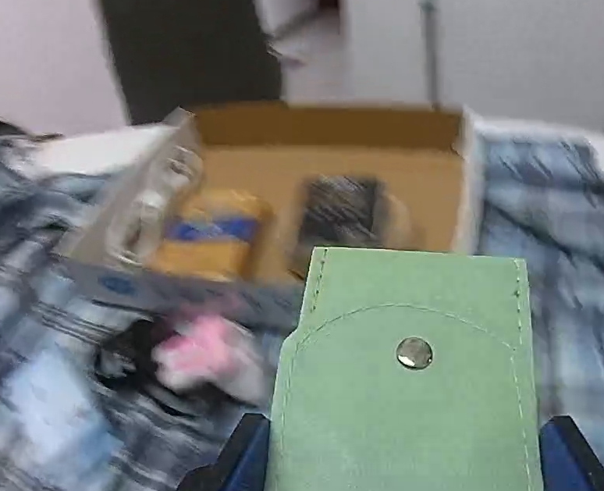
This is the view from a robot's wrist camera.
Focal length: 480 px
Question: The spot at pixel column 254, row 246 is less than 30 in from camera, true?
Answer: Yes

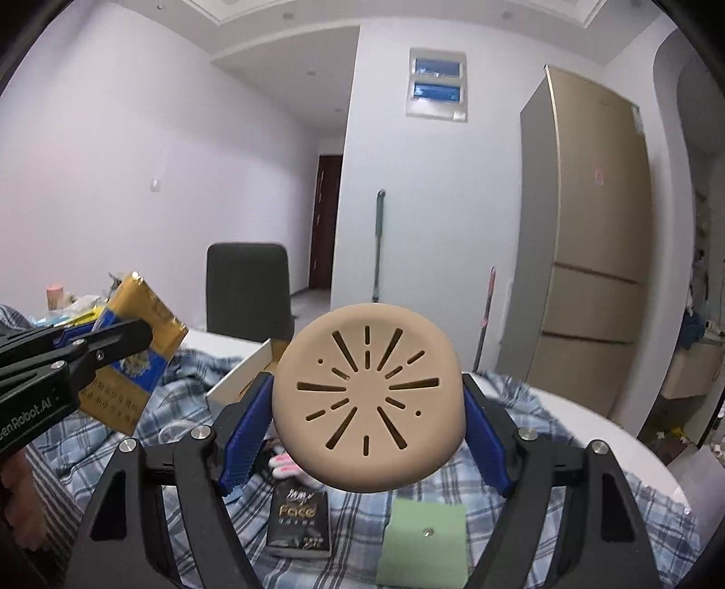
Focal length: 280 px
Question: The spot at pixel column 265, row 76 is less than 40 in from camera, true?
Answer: No

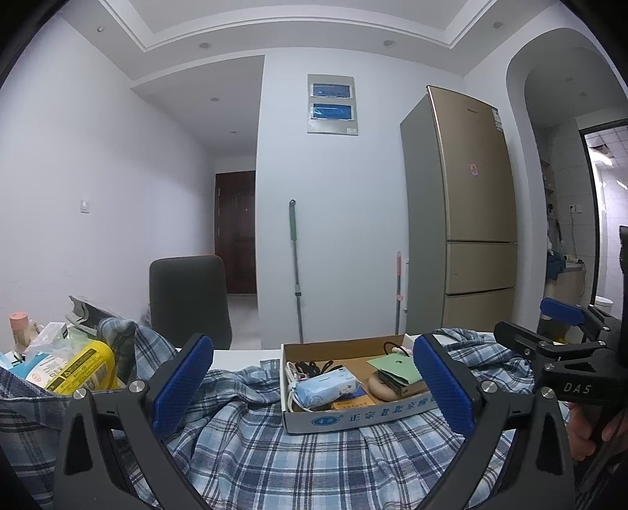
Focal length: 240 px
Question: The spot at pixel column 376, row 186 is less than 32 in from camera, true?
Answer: No

